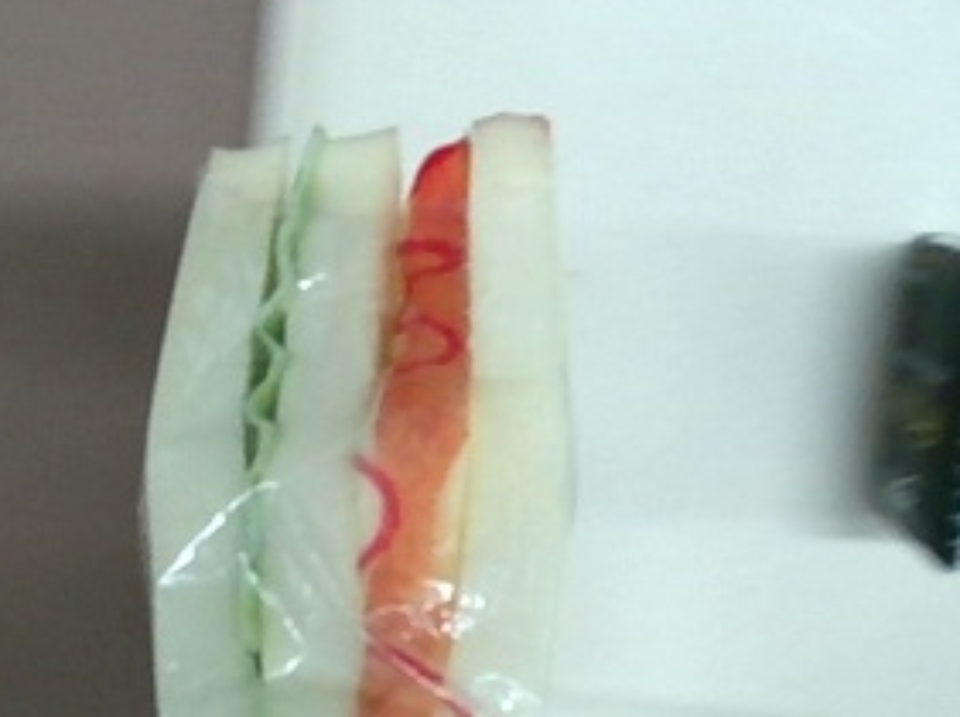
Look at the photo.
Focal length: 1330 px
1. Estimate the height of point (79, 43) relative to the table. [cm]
0.0
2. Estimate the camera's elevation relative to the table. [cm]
34.0
